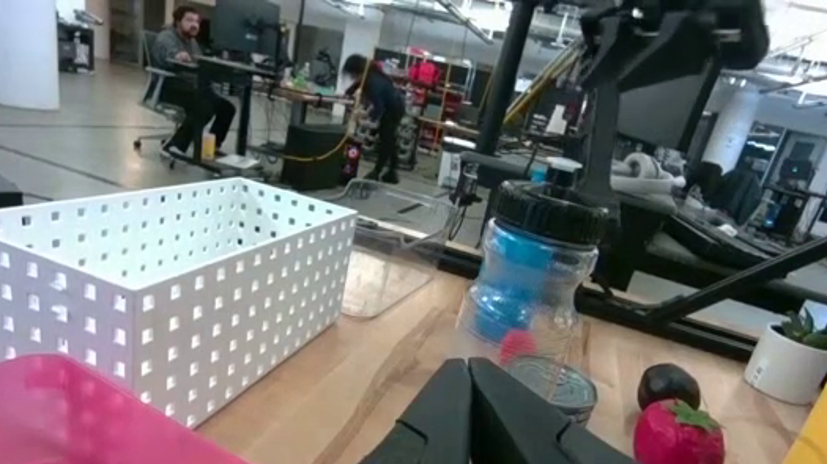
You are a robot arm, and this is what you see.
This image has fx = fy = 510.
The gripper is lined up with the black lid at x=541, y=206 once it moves 54 mm right and 2 mm up.
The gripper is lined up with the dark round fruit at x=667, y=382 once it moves 220 mm right and 192 mm down.
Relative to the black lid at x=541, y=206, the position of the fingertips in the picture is lower.
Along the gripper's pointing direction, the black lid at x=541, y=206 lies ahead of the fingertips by 179 mm.
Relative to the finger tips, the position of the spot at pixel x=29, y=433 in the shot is lower.
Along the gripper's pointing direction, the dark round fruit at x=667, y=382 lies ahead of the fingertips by 323 mm.
